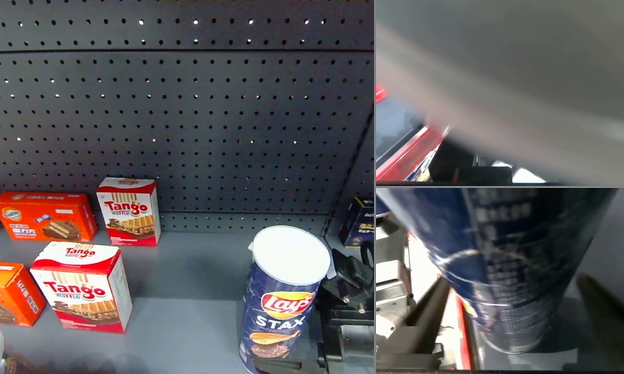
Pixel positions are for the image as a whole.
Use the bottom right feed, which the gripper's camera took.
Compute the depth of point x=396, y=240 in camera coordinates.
approx. 40.0 cm
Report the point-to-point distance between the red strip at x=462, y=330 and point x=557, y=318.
approx. 9.7 cm
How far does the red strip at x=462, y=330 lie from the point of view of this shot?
approx. 17.4 cm
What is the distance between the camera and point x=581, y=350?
approx. 15.2 cm
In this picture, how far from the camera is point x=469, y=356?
approx. 16.1 cm
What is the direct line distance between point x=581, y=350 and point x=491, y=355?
approx. 8.2 cm
